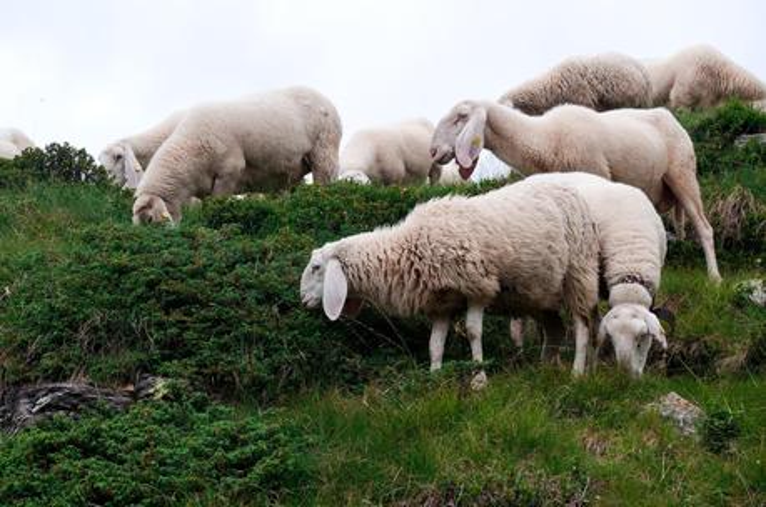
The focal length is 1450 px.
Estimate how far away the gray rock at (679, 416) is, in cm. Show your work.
Edges: (656, 400), (697, 432)
Actual size ≈ 31.0 cm
Size in pixels = √((697 - 656)² + (432 - 400)²) = 52 px
Distance = focal length · actual size / size in pixels = 1450 · 31.0 / 52 = 864.4 cm
